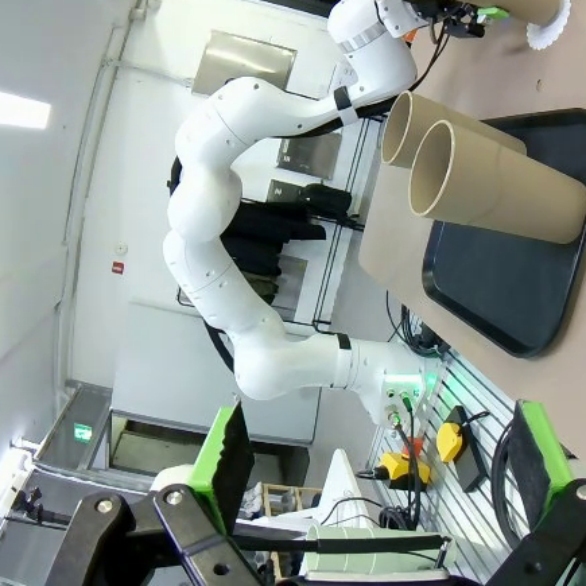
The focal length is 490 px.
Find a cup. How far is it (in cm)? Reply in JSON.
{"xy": [470, 181], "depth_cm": 38.2}
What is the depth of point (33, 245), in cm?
314.0
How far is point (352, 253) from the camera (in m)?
4.36
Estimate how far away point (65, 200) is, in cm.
359.0
